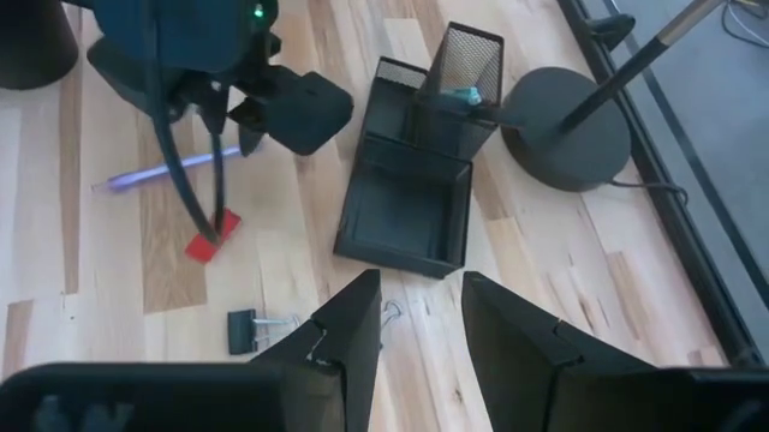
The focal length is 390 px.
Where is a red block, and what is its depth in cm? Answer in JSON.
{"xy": [201, 251], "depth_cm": 32.0}
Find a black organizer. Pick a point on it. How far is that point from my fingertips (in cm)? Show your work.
Where the fingertips would meet: at (424, 284), depth: about 10.9 cm
Black organizer: at (425, 133), depth: about 34.2 cm
Forward = object depth - fingertip depth = 34.2 - 10.9 = 23.3 cm
Right of the fingertips: about 2.4 cm
Down from the fingertips: about -9.2 cm
Distance = sqrt(forward^2 + right^2 + down^2) = sqrt(23.3^2 + 2.4^2 + (-9.2)^2) = 25.2 cm
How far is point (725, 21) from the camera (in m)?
2.219
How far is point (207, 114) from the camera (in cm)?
25.1
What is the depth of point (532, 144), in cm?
41.3
